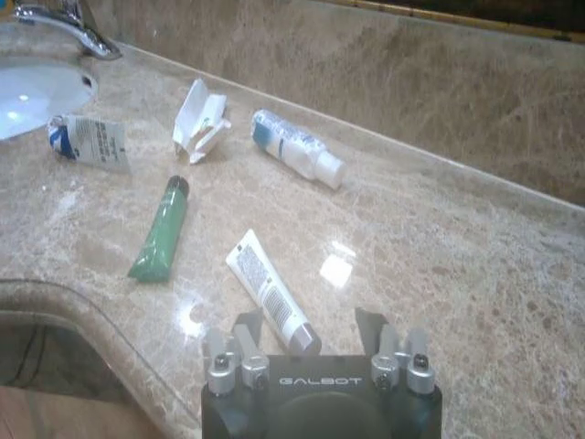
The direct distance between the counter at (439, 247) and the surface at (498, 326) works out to 8 cm.
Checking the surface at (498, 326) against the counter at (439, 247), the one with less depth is the surface at (498, 326).
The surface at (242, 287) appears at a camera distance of 27 cm.
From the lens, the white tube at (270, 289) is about 24 cm away.
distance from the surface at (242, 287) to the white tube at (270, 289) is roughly 4 cm
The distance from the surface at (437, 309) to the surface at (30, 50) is 93 cm.
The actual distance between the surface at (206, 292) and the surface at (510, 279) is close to 28 cm.
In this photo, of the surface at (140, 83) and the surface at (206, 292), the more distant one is the surface at (140, 83).
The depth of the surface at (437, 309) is 25 cm.
